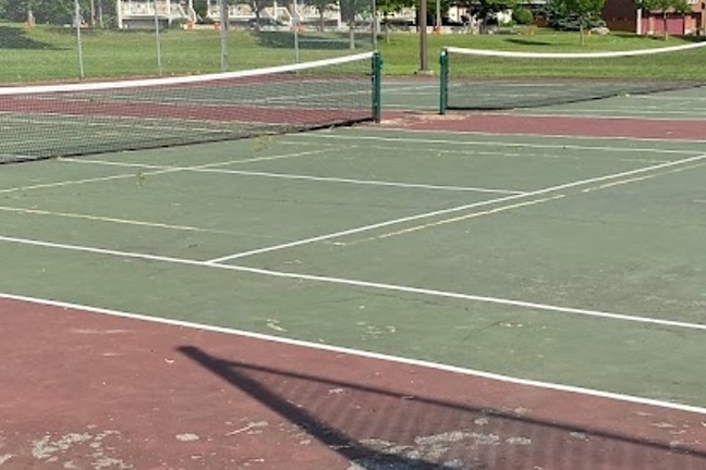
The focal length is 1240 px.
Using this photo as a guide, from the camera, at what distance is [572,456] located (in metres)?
5.51

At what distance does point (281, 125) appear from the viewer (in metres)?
23.9

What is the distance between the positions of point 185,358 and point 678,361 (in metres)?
2.87

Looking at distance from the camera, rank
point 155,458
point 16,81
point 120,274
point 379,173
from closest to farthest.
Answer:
1. point 155,458
2. point 120,274
3. point 379,173
4. point 16,81

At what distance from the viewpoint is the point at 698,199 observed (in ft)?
44.4

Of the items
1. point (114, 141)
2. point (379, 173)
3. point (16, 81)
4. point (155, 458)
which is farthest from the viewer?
point (16, 81)

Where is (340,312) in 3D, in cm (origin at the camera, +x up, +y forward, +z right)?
(-53, 853, -8)

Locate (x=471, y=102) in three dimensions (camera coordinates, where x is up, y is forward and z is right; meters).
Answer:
(3.14, 29.50, 2.81)

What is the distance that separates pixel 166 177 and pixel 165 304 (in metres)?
7.65

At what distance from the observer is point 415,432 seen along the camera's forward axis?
5941 mm

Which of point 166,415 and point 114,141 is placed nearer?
point 166,415

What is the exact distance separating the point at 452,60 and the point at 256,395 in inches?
1810

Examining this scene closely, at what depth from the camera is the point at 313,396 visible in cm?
654

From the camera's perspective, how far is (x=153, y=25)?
128 ft

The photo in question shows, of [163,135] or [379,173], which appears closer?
[379,173]

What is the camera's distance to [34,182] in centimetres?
1616

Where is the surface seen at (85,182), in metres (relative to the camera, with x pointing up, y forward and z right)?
(0.66, 16.04, -3.38)

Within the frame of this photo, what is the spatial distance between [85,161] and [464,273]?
1005 cm

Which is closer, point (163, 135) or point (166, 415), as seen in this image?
point (166, 415)

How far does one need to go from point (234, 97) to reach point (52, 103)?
4618mm

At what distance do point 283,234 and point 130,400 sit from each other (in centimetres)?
537

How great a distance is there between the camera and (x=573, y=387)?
6574mm

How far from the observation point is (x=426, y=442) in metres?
5.78
